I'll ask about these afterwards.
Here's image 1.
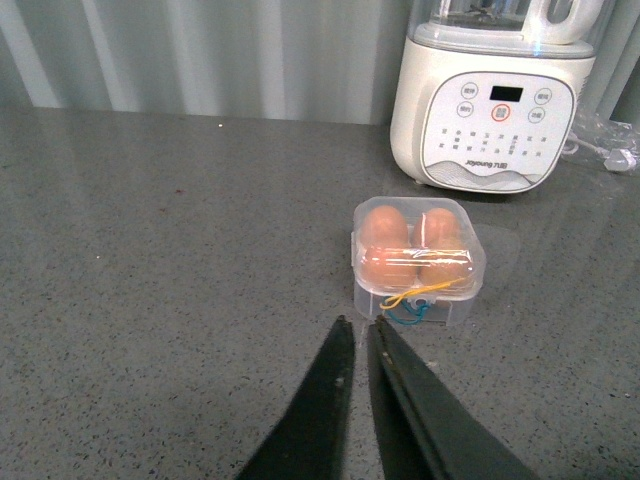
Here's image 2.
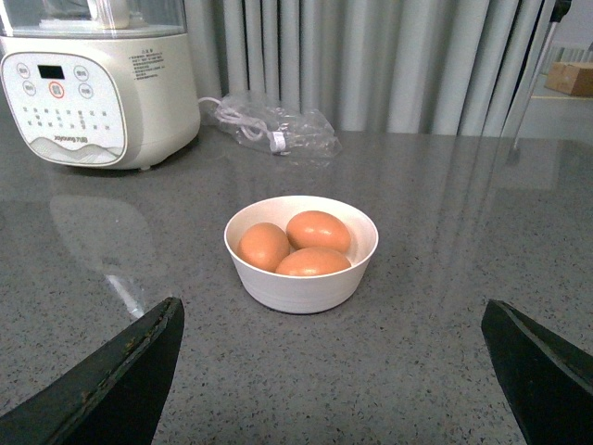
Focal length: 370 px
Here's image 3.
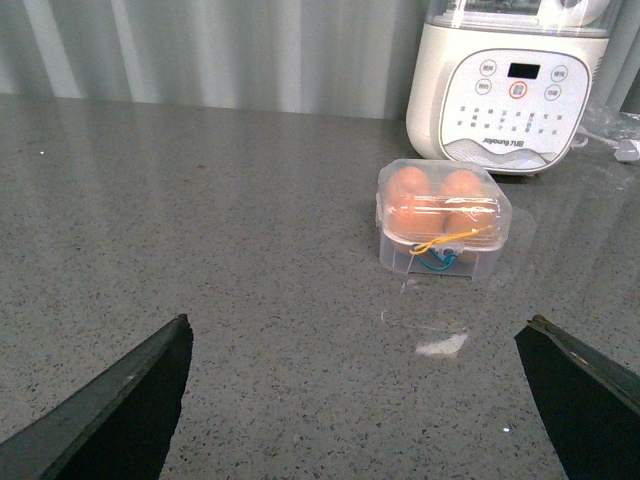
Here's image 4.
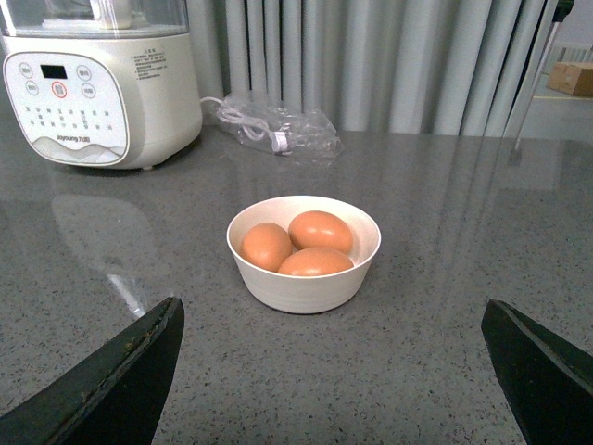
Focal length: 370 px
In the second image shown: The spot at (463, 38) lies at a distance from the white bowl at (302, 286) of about 56.9 cm.
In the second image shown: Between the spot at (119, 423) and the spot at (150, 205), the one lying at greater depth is the spot at (150, 205).
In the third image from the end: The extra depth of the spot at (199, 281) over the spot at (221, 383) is 8.3 cm.
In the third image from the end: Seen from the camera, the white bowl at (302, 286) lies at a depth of 24.3 cm.
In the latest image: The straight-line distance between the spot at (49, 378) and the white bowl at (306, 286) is 16.9 cm.
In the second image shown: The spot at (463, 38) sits 60.2 cm from the camera.
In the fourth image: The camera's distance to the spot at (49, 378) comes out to 22.6 cm.
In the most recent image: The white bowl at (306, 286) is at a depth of 24.4 cm.
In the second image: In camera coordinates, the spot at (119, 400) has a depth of 7.1 cm.
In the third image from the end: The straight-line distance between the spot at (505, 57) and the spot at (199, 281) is 62.2 cm.
